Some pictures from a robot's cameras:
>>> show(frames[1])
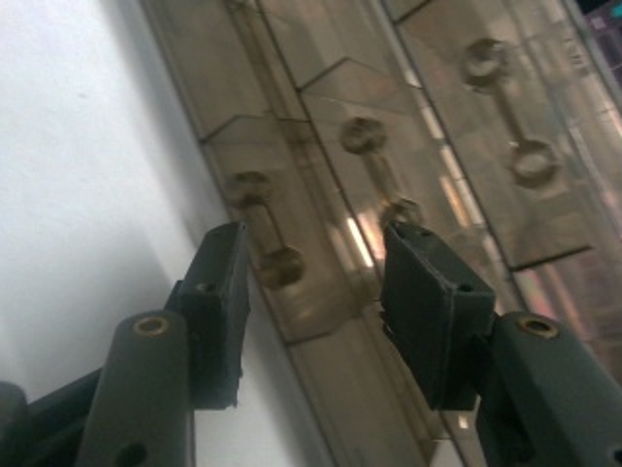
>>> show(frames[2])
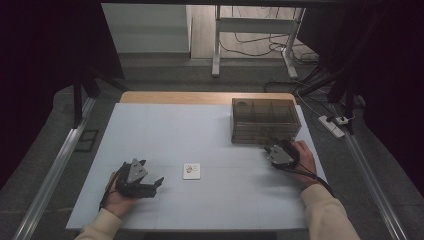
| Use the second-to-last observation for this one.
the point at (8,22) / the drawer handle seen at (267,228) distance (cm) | 8.6 |
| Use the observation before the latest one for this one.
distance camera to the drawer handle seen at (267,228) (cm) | 11.9 |
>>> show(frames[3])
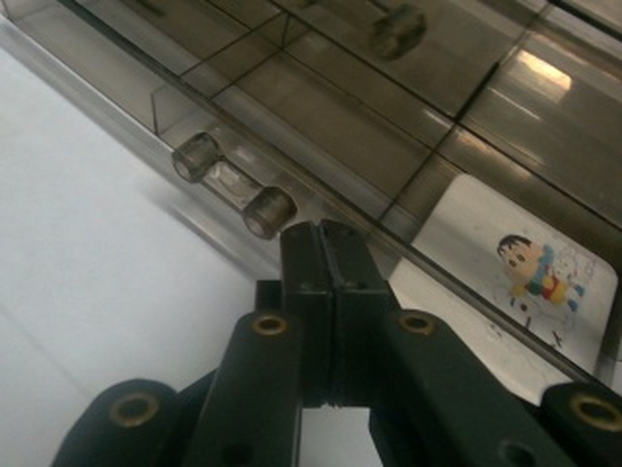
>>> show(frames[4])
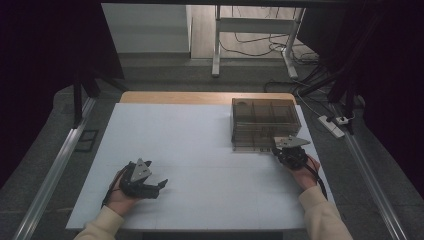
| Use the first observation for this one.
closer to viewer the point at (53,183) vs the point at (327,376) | point at (53,183) |
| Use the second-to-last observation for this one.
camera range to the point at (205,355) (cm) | 10.6 |
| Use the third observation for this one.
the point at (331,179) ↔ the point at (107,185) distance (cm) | 7.0 |
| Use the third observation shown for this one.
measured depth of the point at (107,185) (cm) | 12.3 |
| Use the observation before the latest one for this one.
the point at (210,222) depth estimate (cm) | 12.5 |
